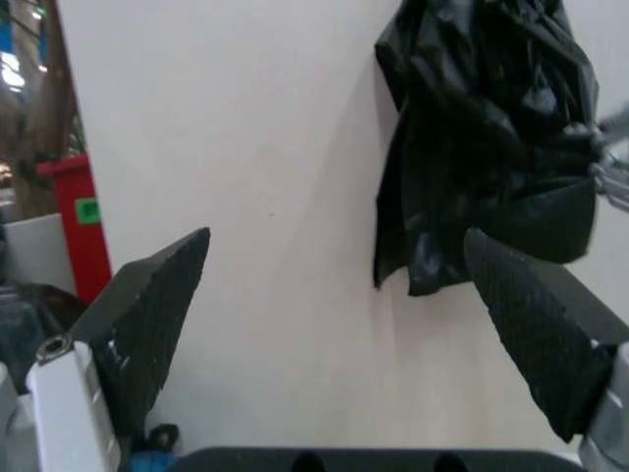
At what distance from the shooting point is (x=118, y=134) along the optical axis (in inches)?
18.41

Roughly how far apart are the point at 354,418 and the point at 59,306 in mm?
525

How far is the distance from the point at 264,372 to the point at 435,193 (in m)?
0.364

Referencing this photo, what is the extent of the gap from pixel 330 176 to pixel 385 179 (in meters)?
0.086

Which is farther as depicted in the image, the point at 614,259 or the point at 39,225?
the point at 39,225

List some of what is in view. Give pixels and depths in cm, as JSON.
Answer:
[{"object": "hanging bags", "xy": [482, 129], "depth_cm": 40.1}]

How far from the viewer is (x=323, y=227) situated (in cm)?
51.9

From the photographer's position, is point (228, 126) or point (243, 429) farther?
point (243, 429)

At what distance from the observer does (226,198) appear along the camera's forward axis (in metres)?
0.498

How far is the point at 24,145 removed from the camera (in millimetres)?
794

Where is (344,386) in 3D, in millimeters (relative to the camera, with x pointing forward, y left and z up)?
(584, -60, -207)

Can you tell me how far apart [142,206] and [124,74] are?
14.5 centimetres

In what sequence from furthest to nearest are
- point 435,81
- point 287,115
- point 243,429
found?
point 243,429
point 287,115
point 435,81

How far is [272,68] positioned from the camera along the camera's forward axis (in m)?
0.464

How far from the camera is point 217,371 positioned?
22.07 inches

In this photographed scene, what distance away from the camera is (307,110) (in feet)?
1.576

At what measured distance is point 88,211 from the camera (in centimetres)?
65.3

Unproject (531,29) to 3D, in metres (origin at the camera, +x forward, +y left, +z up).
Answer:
(0.364, -0.253, 0.179)
